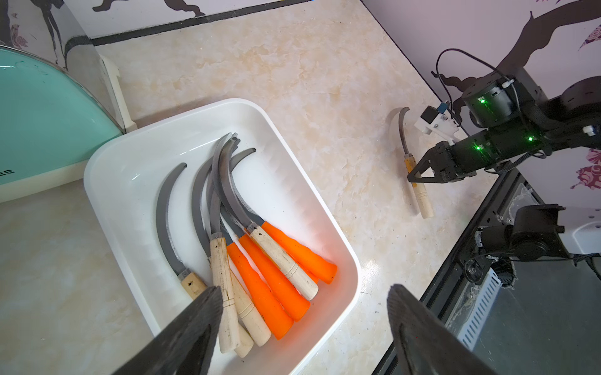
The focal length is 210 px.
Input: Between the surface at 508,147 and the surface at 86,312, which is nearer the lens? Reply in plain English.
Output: Looking at the surface at 86,312 and the surface at 508,147, what sits nearer the lens is the surface at 86,312.
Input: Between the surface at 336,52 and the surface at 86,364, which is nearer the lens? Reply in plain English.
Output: Looking at the surface at 86,364 and the surface at 336,52, what sits nearer the lens is the surface at 86,364.
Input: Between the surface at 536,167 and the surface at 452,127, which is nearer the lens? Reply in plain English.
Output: Looking at the surface at 452,127 and the surface at 536,167, what sits nearer the lens is the surface at 452,127.
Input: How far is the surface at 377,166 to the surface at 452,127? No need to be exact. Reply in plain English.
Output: The surface at 377,166 and the surface at 452,127 sit about 0.15 meters from each other.
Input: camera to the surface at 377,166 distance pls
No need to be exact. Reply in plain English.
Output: The surface at 377,166 appears at a camera distance of 0.48 meters.
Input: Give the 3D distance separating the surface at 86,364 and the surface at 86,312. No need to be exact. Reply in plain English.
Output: The estimated distance from the surface at 86,312 to the surface at 86,364 is 0.05 meters.
